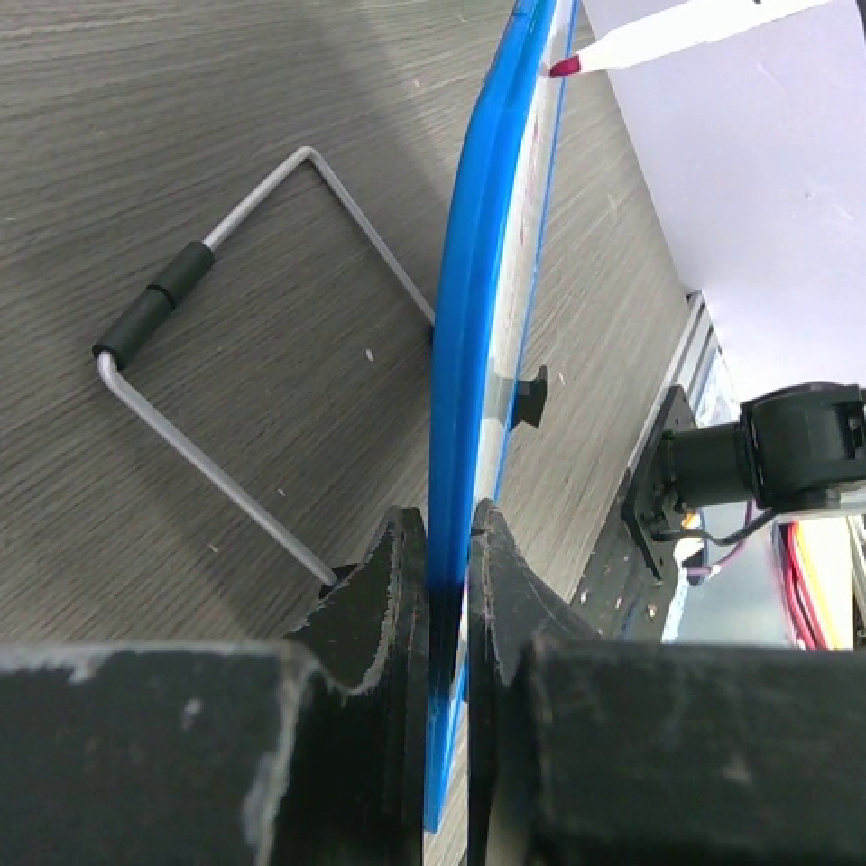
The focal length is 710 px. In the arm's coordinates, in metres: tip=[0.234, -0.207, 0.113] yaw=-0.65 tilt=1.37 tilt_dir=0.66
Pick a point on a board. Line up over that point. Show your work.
Board: pixel (495, 235)
Spot straight below the gripper: (173, 573)
Offset right in the image ≈ -0.052 m, ignoring height (the point only appears right of the landing spot because of the viewpoint)
Offset up in the image ≈ 0.020 m
Image right, in the arm's axes = (cos(yaw), sin(yaw)) = (cos(-0.65), sin(-0.65)) = (0.796, -0.605)
Image up, in the arm's axes = (-sin(yaw), cos(yaw)) = (0.605, 0.796)
Move = offset right × image right + offset up × image up = -0.052 × (0.796, -0.605) + 0.020 × (0.605, 0.796) = (-0.029, 0.047) m
New position = tip + move = (0.234, -0.207) + (-0.029, 0.047) = (0.205, -0.160) m
Length of the move = √((-0.029)² + 0.047²) = 0.055 m
Lined up to begin with (within 0.02 m)? 0.055 ≥ 0.02, so no
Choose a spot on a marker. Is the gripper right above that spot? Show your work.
Marker: pixel (699, 26)
Spot straight below the gripper: (173, 573)
Offset right in the image ≈ 0.007 m
Offset up in the image ≈ 0.102 m
Image right, in the arm's axes = (cos(yaw), sin(yaw)) = (cos(-0.65), sin(-0.65)) = (0.796, -0.605)
Image up, in the arm's axes = (-sin(yaw), cos(yaw)) = (0.605, 0.796)
Move = offset right × image right + offset up × image up = 0.007 × (0.796, -0.605) + 0.102 × (0.605, 0.796) = (0.067, 0.077) m
New position = tip + move = (0.234, -0.207) + (0.067, 0.077) = (0.301, -0.130) m
Length of the move = √(0.067² + 0.077²) = 0.102 m
Lined up (within 0.02 m)? 0.102 ≥ 0.02, so no
